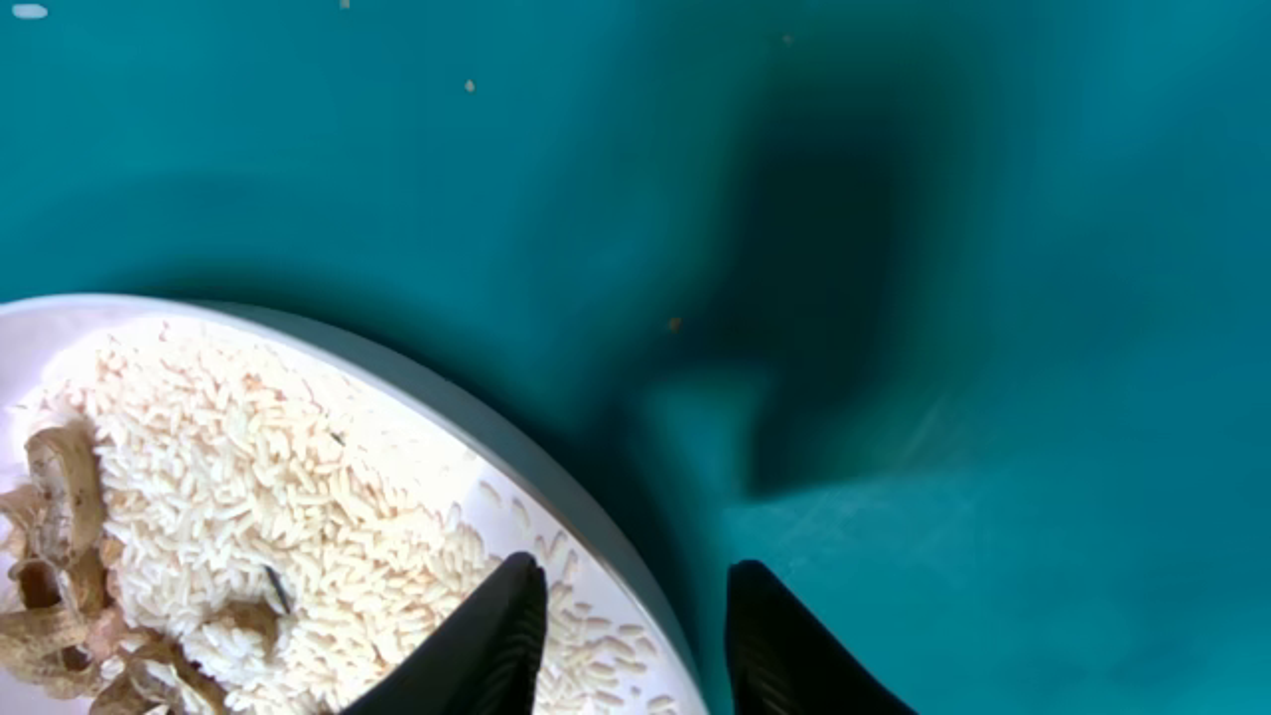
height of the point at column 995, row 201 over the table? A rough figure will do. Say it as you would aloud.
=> Zero centimetres
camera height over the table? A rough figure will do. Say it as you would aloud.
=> Nine centimetres
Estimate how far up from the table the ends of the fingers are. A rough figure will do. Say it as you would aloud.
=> Two centimetres
